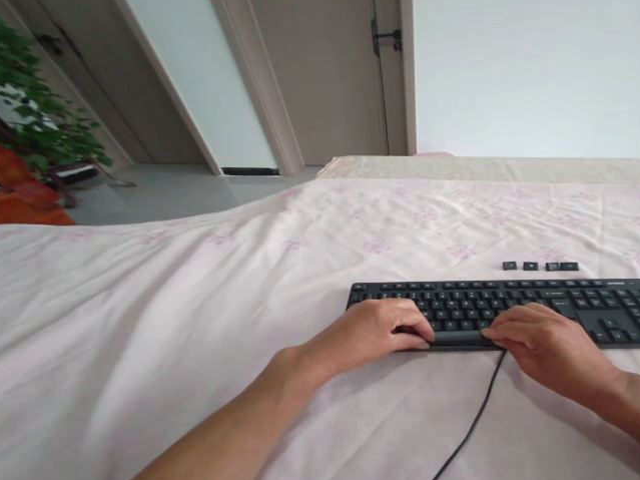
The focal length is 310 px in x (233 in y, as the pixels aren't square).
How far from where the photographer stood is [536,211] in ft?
1.83

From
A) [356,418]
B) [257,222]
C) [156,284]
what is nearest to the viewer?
[356,418]

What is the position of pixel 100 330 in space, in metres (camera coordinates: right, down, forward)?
(-0.260, 0.151, 0.502)

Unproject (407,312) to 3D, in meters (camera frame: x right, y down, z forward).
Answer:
(0.086, 0.096, 0.303)

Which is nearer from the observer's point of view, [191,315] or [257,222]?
[191,315]

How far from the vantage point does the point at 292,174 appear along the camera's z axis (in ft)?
7.52

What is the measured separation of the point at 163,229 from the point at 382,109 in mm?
1634

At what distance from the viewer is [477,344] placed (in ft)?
1.06

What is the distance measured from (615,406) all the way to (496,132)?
1946mm

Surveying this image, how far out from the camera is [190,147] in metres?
2.33

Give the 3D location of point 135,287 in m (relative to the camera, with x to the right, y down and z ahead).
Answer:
(-0.256, 0.093, 0.574)

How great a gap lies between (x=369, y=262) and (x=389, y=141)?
178.9 centimetres

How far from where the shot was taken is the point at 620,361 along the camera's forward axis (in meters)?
0.26

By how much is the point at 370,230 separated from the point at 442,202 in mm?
197

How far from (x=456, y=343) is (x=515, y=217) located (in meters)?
0.39

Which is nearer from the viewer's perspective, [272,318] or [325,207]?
[272,318]

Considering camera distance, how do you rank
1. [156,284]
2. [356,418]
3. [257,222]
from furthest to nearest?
[257,222] > [156,284] > [356,418]

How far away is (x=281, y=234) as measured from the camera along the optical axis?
64.4 centimetres

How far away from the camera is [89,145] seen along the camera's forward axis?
2327 millimetres

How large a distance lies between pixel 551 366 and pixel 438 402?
0.12 meters

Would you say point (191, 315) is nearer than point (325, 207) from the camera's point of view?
Yes

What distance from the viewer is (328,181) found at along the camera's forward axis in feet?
2.80

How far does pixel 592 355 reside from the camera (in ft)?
0.71
